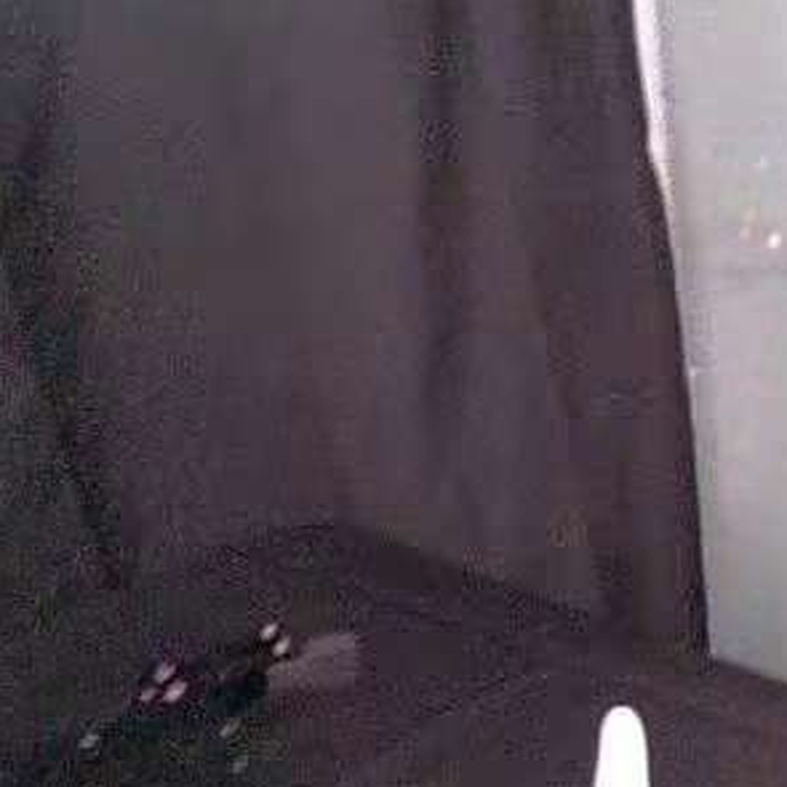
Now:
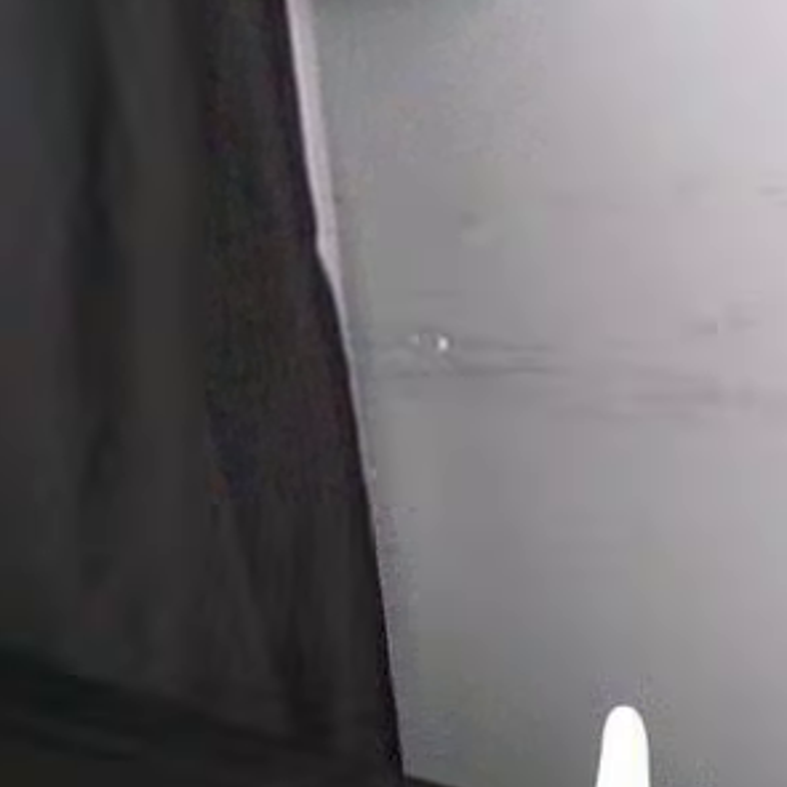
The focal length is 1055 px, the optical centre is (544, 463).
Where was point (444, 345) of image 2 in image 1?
[775, 241]
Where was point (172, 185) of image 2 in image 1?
[511, 86]
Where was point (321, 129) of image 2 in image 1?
[654, 20]
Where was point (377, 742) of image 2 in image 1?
[688, 630]
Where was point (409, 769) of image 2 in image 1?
[717, 652]
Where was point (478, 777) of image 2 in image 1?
[786, 671]
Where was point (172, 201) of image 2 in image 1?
[511, 102]
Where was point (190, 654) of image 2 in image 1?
[518, 538]
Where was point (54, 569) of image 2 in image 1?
[402, 455]
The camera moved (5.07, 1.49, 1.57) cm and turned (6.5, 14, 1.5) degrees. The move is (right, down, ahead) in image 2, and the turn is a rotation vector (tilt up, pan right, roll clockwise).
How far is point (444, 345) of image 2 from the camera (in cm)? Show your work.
Match in image 1: (775, 241)
Lens distortion: small
Corrected for the turn = (775, 241) rotated by (-6.5, -14, -1.5) degrees = (508, 365)
Parallax in x = 508 - 444 = 64 px
Pixels from centre = 508 - 544 = -36 px
Depth = (focal length * move right - pixels from centre * move ahead) / parallax = (1055 * 5.07 - (-36) * 1.57) / 64 = (5348.85 - (-56.52)) / 64 = 5405.37 / 64 = 84.5 cm
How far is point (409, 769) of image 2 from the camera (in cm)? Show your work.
Match in image 1: (717, 652)
Lens distortion: small
Corrected for the turn = (717, 652) rotated by (-6.5, -14, -1.5) degrees = (465, 775)
Parallax in x = 465 - 409 = 56 px
Pixels from centre = 465 - 544 = -79 px
Depth = (focal length * move right - pixels from centre * move ahead) / parallax = (1055 * 5.07 - (-79) * 1.57) / 56 = (5348.85 - (-124.03)) / 56 = 5472.88 / 56 = 97.7 cm
